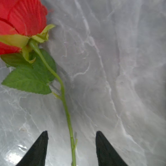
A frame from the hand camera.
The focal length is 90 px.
Operator: The red rose at (9, 27), left of the hand or right of it?
Robot: Going by the photo, left.
Operator: How far is the red rose at (9, 27) beyond where the jaws currently end, along the gripper axis?
Robot: The red rose at (9, 27) is 4.6 centimetres ahead.
Operator: For the tool to point directly at the red rose at (9, 27), does it move up or down in the camera picture?
Robot: Up, in the camera frame.
